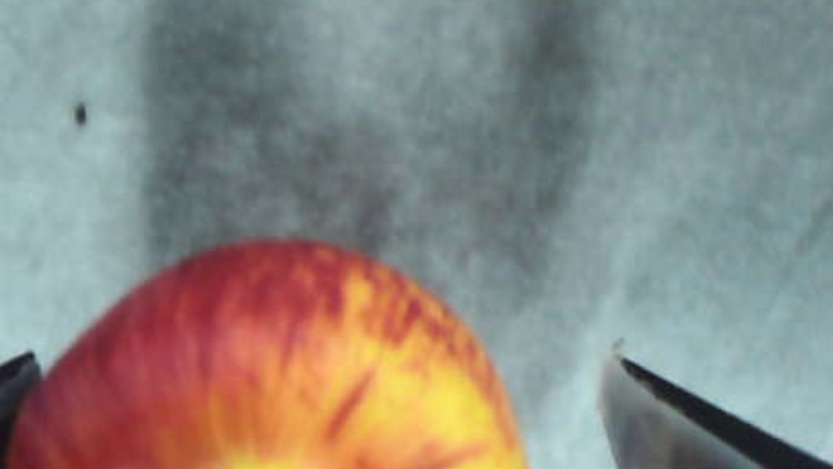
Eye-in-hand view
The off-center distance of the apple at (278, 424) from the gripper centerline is 0.6 cm to the left.
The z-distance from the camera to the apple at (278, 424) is 9.4 cm.
